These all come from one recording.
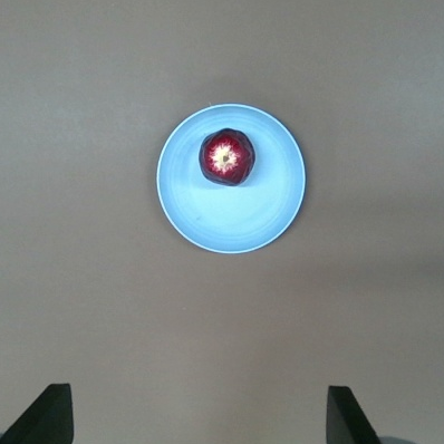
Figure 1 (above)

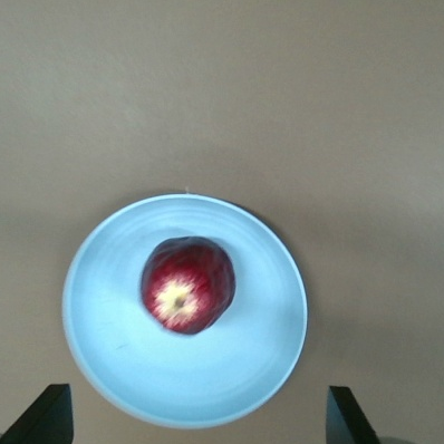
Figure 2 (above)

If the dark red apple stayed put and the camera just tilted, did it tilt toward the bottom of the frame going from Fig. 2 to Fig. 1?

Yes

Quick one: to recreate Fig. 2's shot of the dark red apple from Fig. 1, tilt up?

Yes

